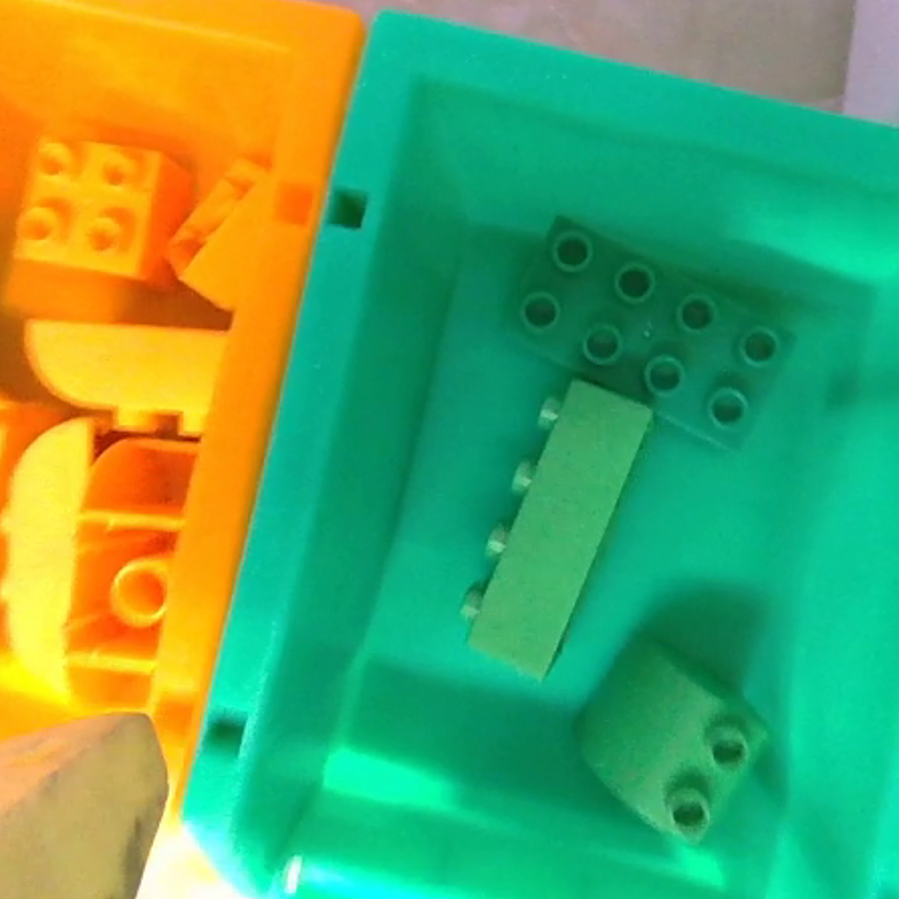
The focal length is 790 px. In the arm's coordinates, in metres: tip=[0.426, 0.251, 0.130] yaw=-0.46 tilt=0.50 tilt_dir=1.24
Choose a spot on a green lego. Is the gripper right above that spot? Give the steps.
Green lego: pixel (519, 613)
Going straight down, the gripper lands at: (566, 625)
Gap right in the image ≈ -0.009 m
Gap up in the image ≈ 0.003 m
Image right, in the arm's axes = (cos(yaw), sin(yaw)) = (cos(-0.46), sin(-0.46)) = (0.896, -0.444)
Image up, in the arm's axes = (-sin(yaw), cos(yaw)) = (0.444, 0.896)
Move = gap right * image right + gap up * image up = -0.009 * (0.896, -0.444) + 0.003 * (0.444, 0.896) = (-0.007, 0.007) m
Target = tip + move = (0.426, 0.251) + (-0.007, 0.007) = (0.419, 0.258) m
Distance to move = sqrt((-0.007)^2 + 0.007^2) = 0.010 m
Lined up (within 0.02 m)? 0.010 < 0.02, so yes
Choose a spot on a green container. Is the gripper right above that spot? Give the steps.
Green container: pixel (386, 771)
Going straight down, the gripper lands at: (566, 625)
Gap right in the image ≈ -0.048 m
Gap up in the image ≈ -0.041 m
Image right, in the arm's axes = (cos(yaw), sin(yaw)) = (cos(-0.46), sin(-0.46)) = (0.896, -0.444)
Image up, in the arm's axes = (-sin(yaw), cos(yaw)) = (0.444, 0.896)
Move = gap right * image right + gap up * image up = -0.048 * (0.896, -0.444) + (-0.041) * (0.444, 0.896) = (-0.061, -0.015) m
Target = tip + move = (0.426, 0.251) + (-0.061, -0.015) = (0.365, 0.236) m
Distance to move = sqrt((-0.061)^2 + (-0.015)^2) = 0.063 m
Lined up (within 0.02 m)? 0.063 >= 0.02, so no
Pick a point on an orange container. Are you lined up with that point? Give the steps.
Orange container: pixel (45, 75)
Going straight down, the gripper lands at: (566, 625)
Gap right in the image ≈ -0.106 m
Gap up in the image ≈ 0.121 m
Image right, in the arm's axes = (cos(yaw), sin(yaw)) = (cos(-0.46), sin(-0.46)) = (0.896, -0.444)
Image up, in the arm's axes = (-sin(yaw), cos(yaw)) = (0.444, 0.896)
Move = gap right * image right + gap up * image up = -0.106 * (0.896, -0.444) + 0.121 * (0.444, 0.896) = (-0.041, 0.155) m
Target = tip + move = (0.426, 0.251) + (-0.041, 0.155) = (0.385, 0.406) m
Distance to move = sqrt((-0.041)^2 + 0.155^2) = 0.160 m
Lined up (within 0.02 m)? 0.160 >= 0.02, so no
